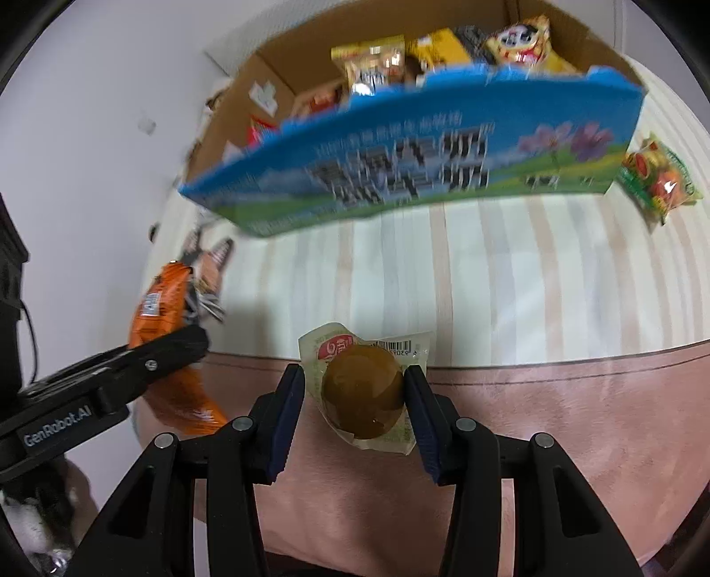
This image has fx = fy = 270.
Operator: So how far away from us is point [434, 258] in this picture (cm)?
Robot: Looks like 20.0 cm.
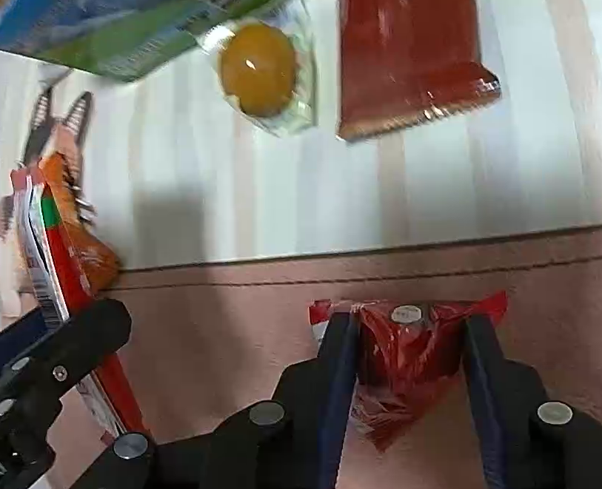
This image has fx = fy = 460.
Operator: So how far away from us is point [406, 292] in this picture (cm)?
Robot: Looks like 18.5 cm.
